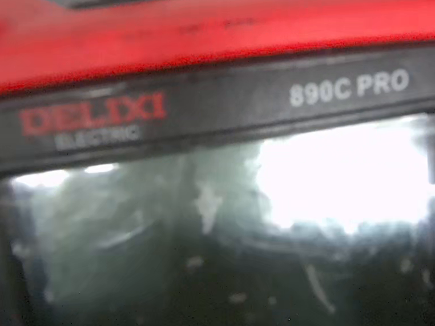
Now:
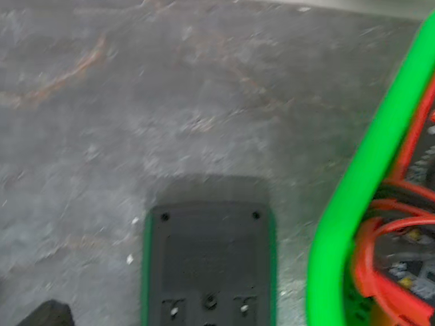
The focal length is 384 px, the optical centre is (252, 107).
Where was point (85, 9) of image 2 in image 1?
out of view
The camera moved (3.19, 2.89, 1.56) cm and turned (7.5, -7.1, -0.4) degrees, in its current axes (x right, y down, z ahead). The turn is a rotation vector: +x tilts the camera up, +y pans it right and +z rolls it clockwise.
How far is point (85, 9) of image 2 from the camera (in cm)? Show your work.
Match in image 1: out of view, so can't triangulate
Depth by eye ≈ 33.8 cm
